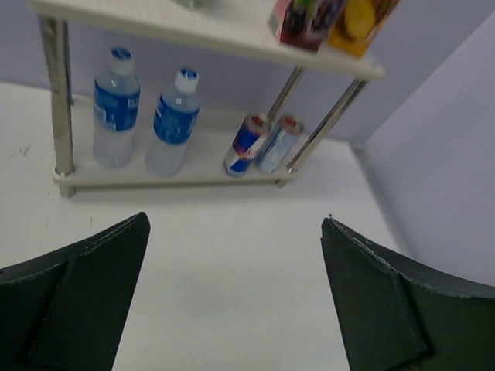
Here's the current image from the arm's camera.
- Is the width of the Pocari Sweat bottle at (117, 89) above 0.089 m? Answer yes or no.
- No.
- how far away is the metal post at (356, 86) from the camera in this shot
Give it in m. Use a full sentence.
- The camera is separated from the metal post at (356, 86) by 0.53 m.
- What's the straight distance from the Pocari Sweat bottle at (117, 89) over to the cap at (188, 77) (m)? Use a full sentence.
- Measured point to point, the Pocari Sweat bottle at (117, 89) and the cap at (188, 77) are 0.10 m apart.
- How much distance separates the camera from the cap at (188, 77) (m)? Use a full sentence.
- The estimated depth of the cap at (188, 77) from the camera is 0.42 m.
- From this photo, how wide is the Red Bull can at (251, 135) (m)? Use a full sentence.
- The Red Bull can at (251, 135) has a width of 0.05 m.
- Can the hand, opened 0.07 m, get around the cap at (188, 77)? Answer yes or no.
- Yes.
